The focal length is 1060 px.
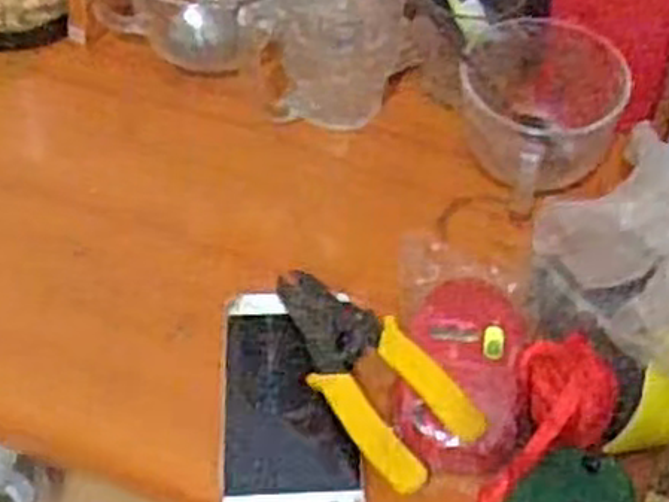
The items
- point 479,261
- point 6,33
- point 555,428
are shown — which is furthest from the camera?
point 6,33

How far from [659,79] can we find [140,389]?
14.56 inches

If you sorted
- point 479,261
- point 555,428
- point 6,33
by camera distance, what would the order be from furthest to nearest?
point 6,33 > point 479,261 > point 555,428

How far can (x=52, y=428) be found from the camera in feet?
1.880

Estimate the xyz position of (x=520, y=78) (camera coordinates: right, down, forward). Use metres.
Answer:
(0.119, -0.110, 0.673)

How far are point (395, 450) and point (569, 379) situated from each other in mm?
94

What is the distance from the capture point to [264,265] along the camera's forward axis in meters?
0.662

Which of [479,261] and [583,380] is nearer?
[583,380]

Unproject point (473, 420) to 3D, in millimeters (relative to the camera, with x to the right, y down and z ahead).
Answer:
(67, 82, 515)

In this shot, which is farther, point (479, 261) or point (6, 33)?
point (6, 33)

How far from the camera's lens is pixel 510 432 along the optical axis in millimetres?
530

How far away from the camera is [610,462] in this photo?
0.514 meters

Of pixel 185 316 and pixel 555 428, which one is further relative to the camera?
pixel 185 316

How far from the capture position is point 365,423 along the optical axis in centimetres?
53.2

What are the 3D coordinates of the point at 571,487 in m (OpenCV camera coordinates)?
(0.113, 0.113, 0.501)

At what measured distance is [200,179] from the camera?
69.9 centimetres

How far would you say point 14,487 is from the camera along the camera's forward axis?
2.247 feet

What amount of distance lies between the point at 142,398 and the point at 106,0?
282 millimetres

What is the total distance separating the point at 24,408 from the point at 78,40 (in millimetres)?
284

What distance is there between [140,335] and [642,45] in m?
0.353

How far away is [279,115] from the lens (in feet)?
2.286

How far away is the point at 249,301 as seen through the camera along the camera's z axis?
597 millimetres

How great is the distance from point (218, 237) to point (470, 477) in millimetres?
237
